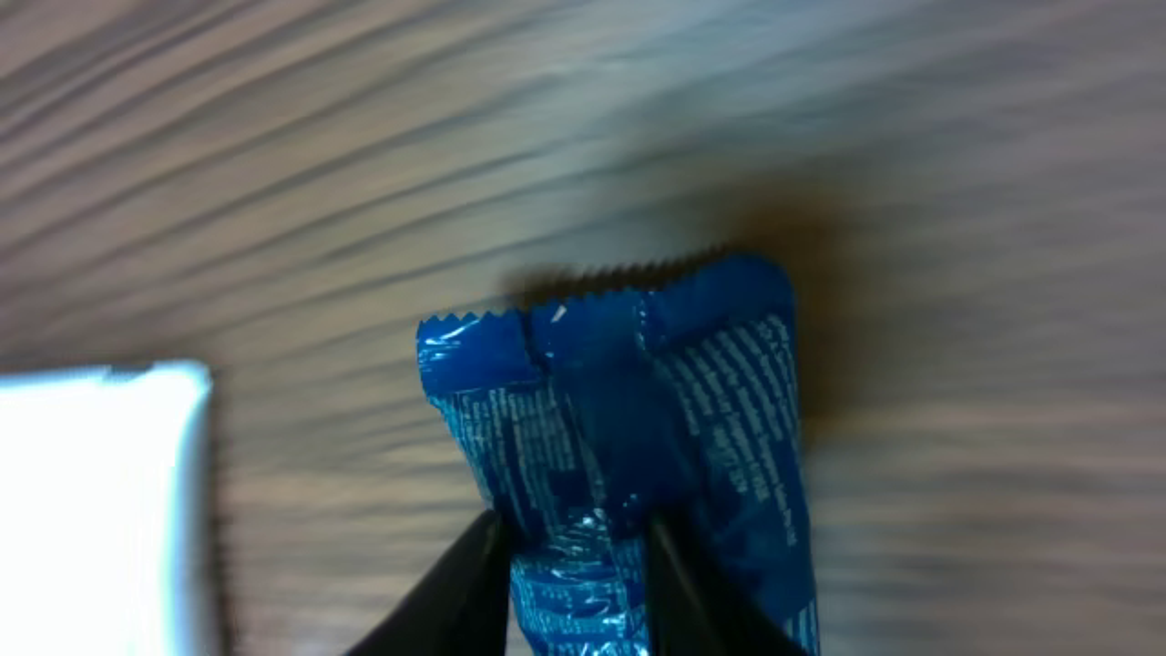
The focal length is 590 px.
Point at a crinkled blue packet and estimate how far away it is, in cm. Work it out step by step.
Position in the image: (613, 398)
Endpoints: (477, 477), (798, 453)
Size in pixels = sqrt((798 - 477)^2 + (477 - 453)^2) = 322 px
Real size: about 5.2 cm
Distance from the camera = focal length * real size / size in pixels = 590 * 5.2 / 322 = 9.5 cm
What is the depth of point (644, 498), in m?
0.090
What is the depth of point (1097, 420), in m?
0.099
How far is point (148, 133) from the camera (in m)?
0.122
